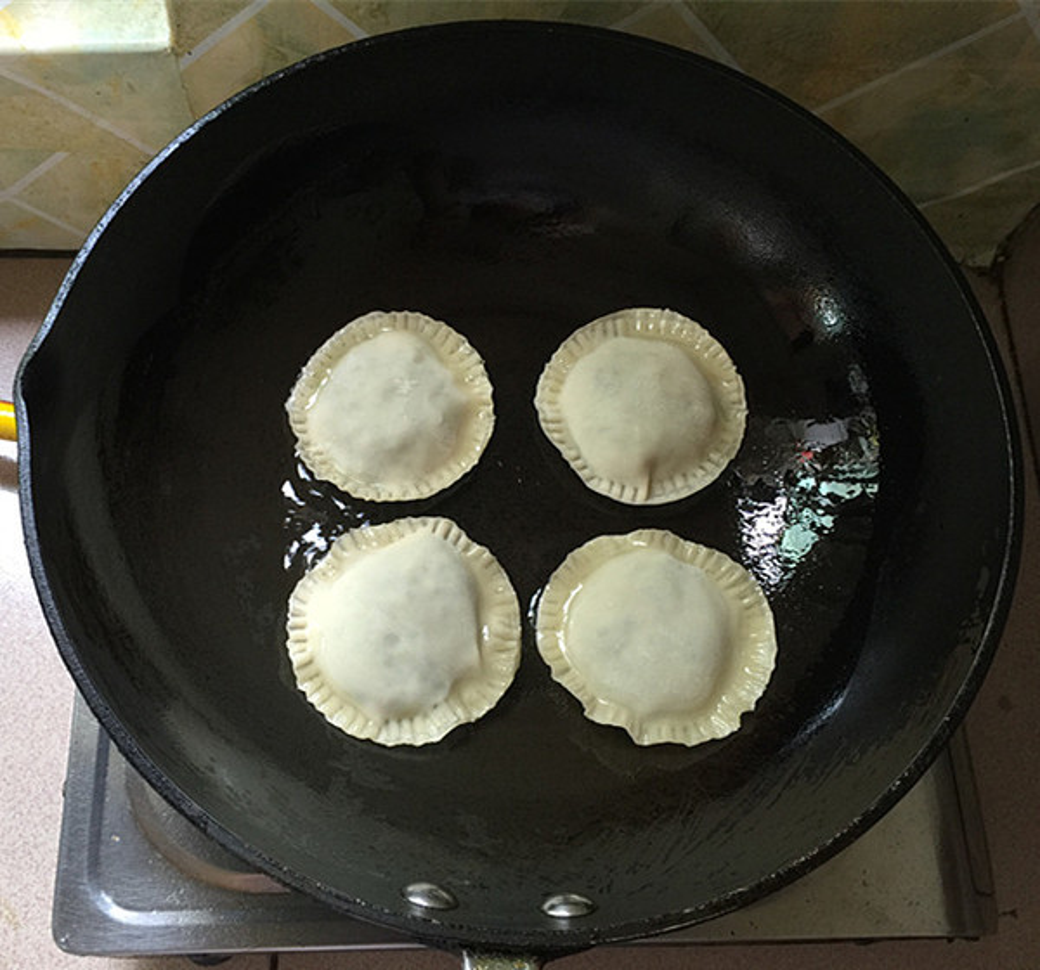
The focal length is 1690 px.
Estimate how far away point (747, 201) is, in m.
0.60
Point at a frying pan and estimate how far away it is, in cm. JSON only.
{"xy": [515, 272], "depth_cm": 61.3}
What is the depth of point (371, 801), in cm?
55.1
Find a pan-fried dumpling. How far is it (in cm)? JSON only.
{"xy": [657, 636], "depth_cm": 58.2}
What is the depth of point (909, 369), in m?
0.58
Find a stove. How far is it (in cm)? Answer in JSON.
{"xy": [253, 913], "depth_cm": 55.2}
